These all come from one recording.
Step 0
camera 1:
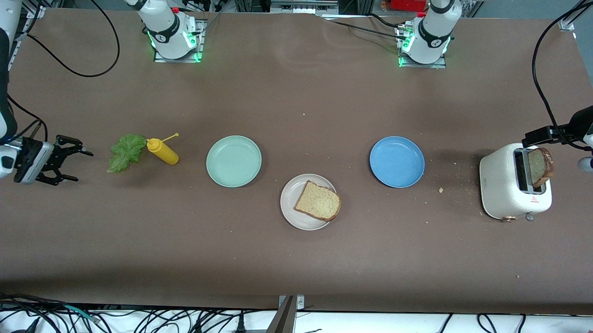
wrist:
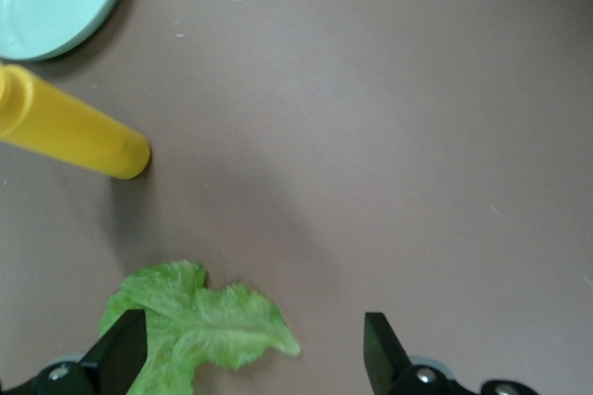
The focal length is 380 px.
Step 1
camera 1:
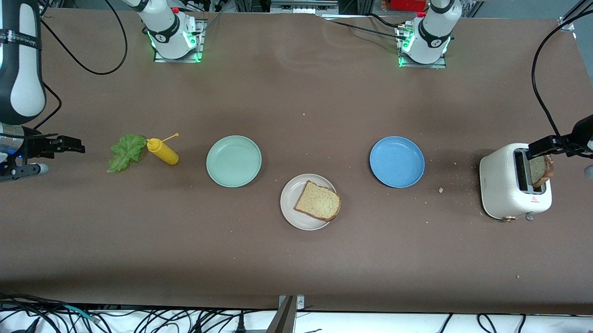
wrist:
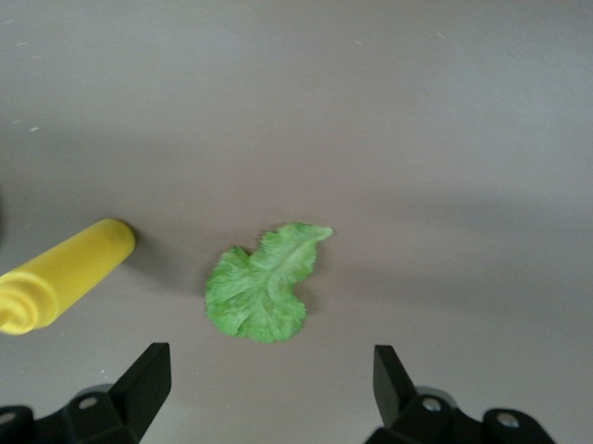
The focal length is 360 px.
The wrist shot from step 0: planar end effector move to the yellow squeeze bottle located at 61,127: Left: 5.6 in, up: 3.4 in
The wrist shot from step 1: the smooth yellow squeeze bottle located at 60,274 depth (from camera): 10.9 in
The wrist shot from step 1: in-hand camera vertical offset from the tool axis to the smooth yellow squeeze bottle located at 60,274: Up: 0.3 in
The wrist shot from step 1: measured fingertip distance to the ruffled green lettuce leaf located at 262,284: 8.8 in
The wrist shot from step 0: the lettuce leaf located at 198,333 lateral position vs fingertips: Left: 2.1 in
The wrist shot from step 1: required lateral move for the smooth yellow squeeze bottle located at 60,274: Left
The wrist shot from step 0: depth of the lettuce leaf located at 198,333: 11.5 in
